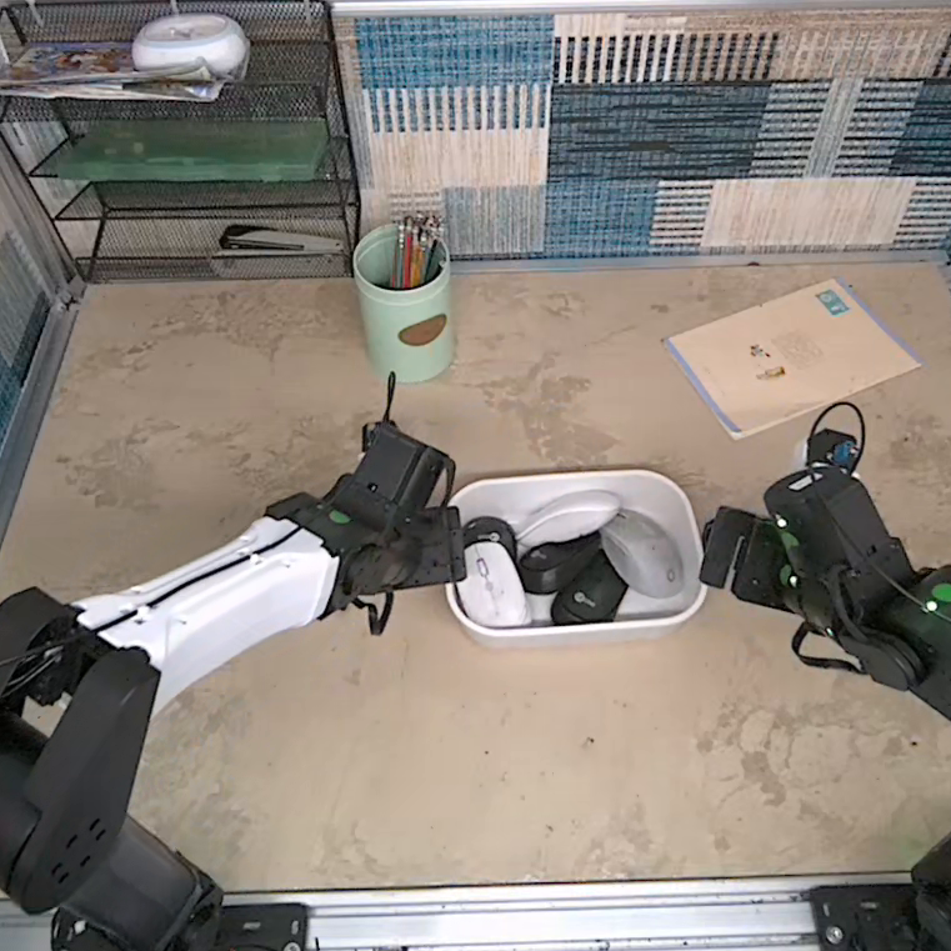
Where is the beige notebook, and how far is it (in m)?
(761, 368), 1.122 m
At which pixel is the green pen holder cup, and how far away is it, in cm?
(405, 279), 103.3 cm
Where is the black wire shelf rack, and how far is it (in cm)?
(185, 139), 109.6 cm
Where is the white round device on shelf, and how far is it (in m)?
(180, 44), 0.912 m
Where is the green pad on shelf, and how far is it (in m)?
(93, 151), 1.007 m
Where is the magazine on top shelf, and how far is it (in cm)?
(41, 68), 92.9 cm
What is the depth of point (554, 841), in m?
0.808
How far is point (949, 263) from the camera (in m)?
1.257
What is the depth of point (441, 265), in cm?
101.6
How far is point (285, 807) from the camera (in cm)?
82.1
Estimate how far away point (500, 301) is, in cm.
119.8
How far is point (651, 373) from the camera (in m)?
1.122
